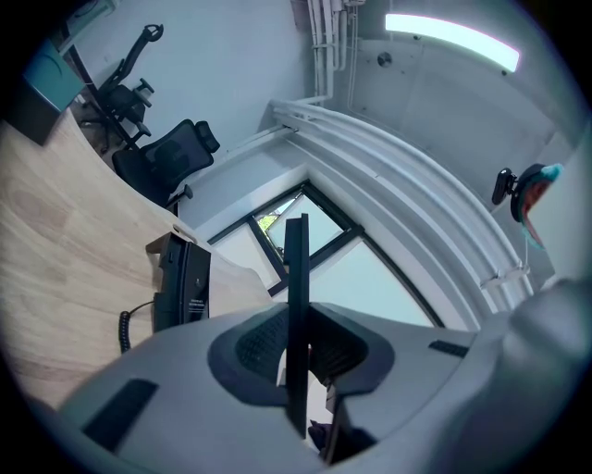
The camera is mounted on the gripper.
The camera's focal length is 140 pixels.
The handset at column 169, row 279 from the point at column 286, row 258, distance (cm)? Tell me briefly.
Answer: Around 21.8 cm, point to point.
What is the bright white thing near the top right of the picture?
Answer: A ceiling light
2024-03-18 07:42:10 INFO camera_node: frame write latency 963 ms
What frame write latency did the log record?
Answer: 963 ms
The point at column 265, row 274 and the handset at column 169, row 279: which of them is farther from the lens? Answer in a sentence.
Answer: The point at column 265, row 274, it's more distant.
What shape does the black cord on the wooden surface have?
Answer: It is coiled like a spring.
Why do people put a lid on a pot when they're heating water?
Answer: A lid traps heat and steam, so the water boils faster.
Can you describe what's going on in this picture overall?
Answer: This is a tilted, fisheye view of an indoor room, with a grey gripper in the foreground over a light wood surface. Black office chairs stand near a pale wall, and a black device with a coiled cord sits on the wood. There is also a dark-framed window, white pipes along the walls and a bright ceiling light.
